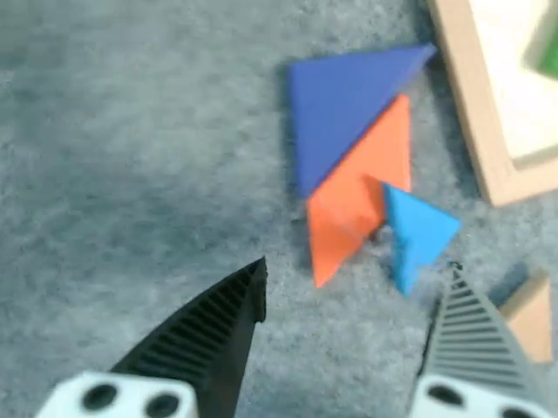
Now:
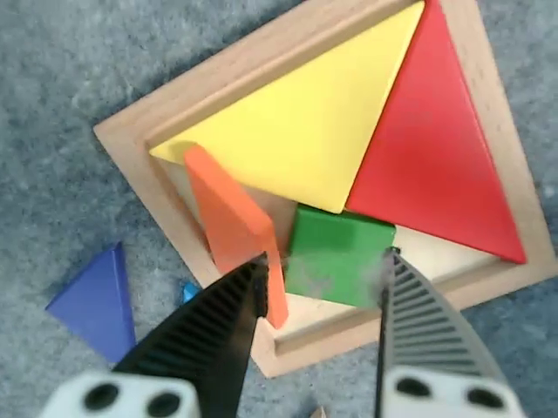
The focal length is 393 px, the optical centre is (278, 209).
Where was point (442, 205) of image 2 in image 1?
out of view
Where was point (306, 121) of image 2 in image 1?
out of view
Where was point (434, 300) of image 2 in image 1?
on the gripper
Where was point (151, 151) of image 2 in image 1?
out of view
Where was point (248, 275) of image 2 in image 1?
on the gripper
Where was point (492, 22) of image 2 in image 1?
out of view
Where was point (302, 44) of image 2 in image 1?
out of view
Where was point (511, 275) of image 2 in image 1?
out of view
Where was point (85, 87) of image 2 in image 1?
out of view
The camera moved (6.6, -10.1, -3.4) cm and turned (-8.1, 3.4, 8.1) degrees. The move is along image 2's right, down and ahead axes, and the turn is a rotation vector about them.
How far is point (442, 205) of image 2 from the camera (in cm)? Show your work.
Same point in image 1: out of view, so can't triangulate
Depth by eye ≈ 13.2 cm
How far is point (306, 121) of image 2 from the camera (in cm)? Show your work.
Same point in image 1: out of view, so can't triangulate
Depth by eye ≈ 12.4 cm
